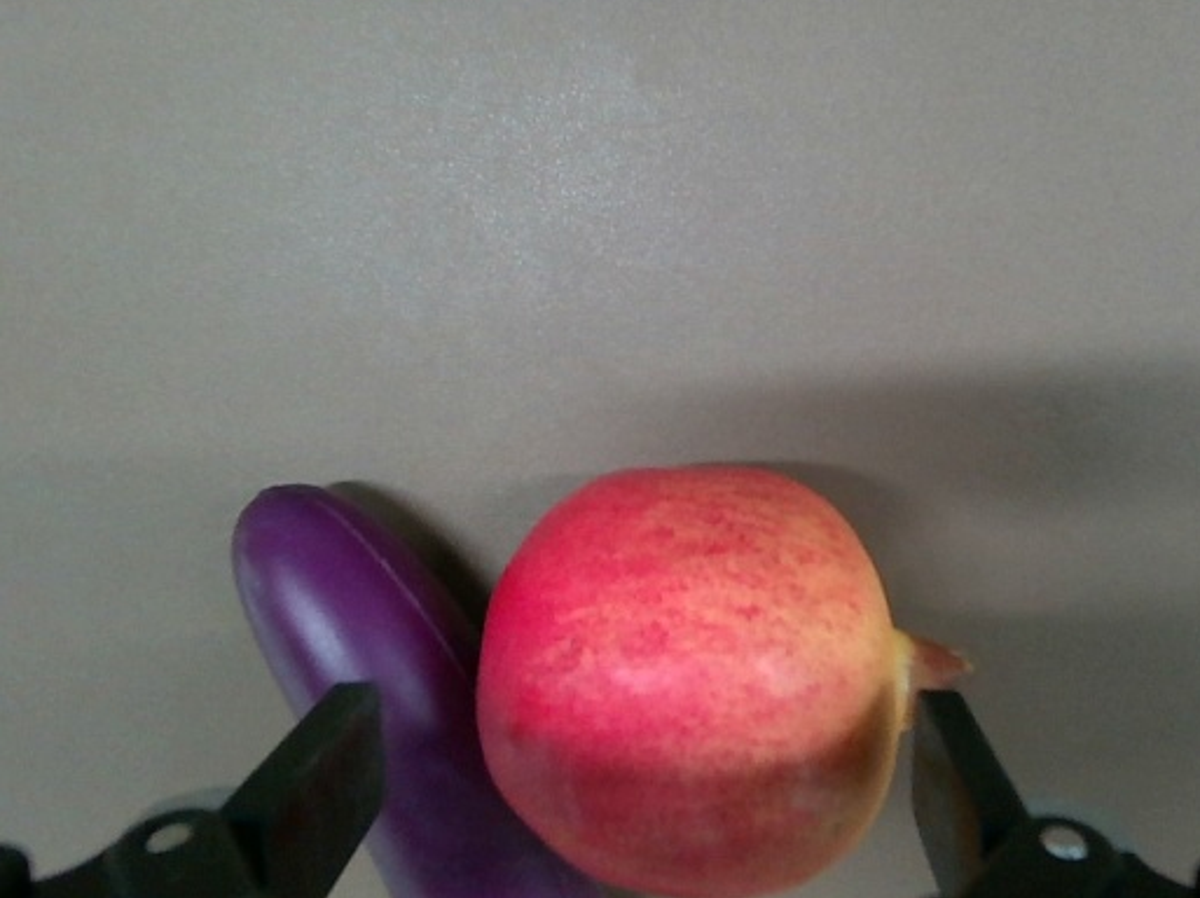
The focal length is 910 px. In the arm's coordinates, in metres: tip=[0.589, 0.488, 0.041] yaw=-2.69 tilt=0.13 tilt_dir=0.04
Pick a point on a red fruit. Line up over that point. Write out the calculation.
Red fruit: at (693, 677)
Going straight down, the gripper lands at: (655, 709)
Error right in the image: about 0.011 m
Error up in the image: about 0.017 m
Image right, in the arm's axes = (cos(yaw), sin(yaw)) = (cos(-2.69), sin(-2.69)) = (-0.900, -0.436)
Image up, in the arm's axes = (-sin(yaw), cos(yaw)) = (0.436, -0.900)
Move = error right * image right + error up * image up = 0.011 * (-0.900, -0.436) + 0.017 * (0.436, -0.900) = (-0.002, -0.020) m
New position = tip + move = (0.589, 0.488) + (-0.002, -0.020) = (0.587, 0.468) m
Length of the move = sqrt((-0.002)^2 + (-0.020)^2) = 0.02010 m
Already lined up (within 0.02 m)? 0.02010 >= 0.02, so no
